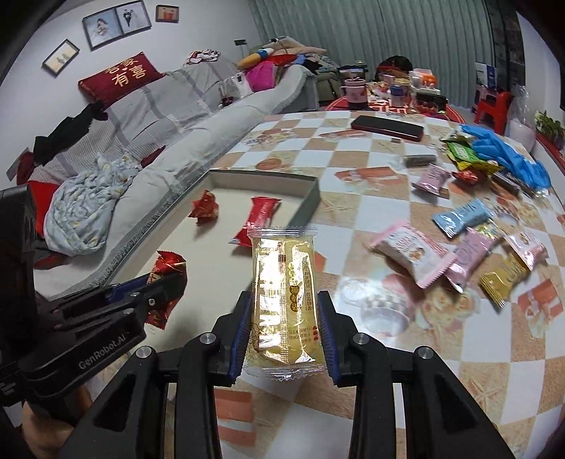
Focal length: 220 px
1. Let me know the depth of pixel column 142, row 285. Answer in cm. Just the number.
15.5
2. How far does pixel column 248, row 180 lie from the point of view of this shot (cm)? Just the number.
32.7
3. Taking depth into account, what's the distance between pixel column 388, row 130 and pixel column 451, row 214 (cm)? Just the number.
26.7
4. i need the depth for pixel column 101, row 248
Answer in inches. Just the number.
25.4
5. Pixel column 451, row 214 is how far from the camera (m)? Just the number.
0.202
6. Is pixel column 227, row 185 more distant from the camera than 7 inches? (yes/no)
Yes
